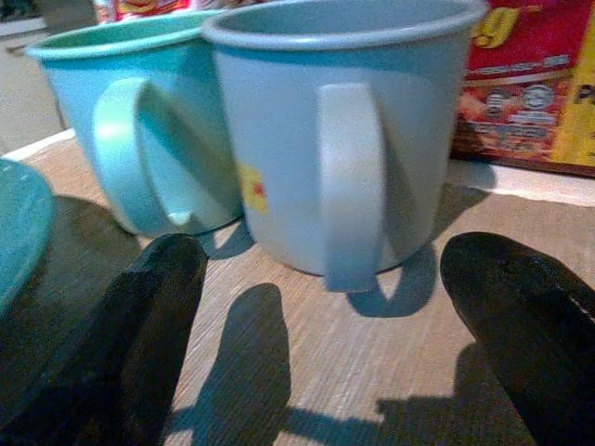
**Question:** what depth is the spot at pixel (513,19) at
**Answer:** 14.7 cm

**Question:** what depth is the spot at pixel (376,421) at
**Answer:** 8.7 cm

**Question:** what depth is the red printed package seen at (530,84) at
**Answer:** 15.5 cm

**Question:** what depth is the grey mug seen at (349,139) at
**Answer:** 8.1 cm

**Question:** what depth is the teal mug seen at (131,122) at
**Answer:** 10.4 cm

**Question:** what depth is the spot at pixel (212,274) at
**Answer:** 13.6 cm

